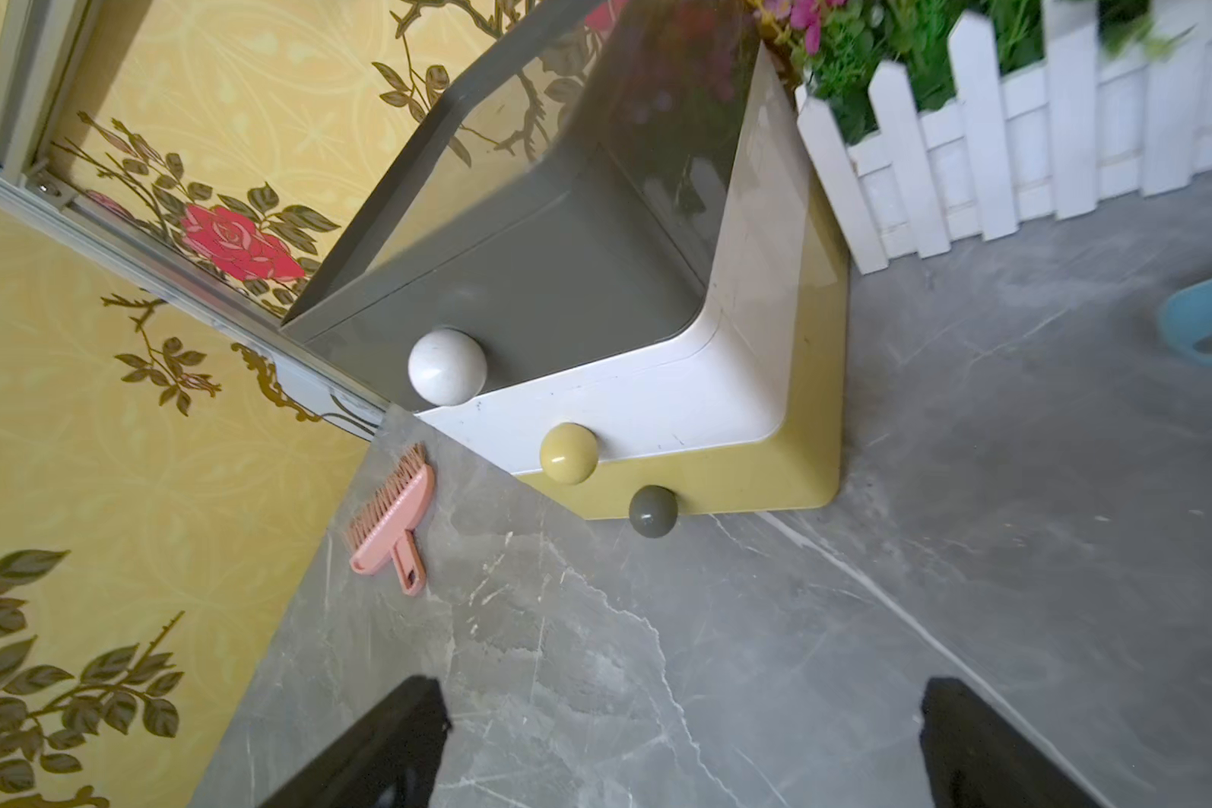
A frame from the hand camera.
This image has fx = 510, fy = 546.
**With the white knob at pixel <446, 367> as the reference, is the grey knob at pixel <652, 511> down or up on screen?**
Down

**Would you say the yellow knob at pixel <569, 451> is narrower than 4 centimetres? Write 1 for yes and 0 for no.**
1

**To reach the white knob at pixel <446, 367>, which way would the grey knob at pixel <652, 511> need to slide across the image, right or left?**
Left

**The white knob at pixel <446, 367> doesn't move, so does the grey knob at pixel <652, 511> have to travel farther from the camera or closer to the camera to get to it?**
Closer

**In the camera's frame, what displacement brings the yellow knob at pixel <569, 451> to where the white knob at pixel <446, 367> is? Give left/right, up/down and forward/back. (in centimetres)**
3.8 centimetres left, then 3.4 centimetres up, then 4.8 centimetres back

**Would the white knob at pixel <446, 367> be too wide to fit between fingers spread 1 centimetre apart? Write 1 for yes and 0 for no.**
1

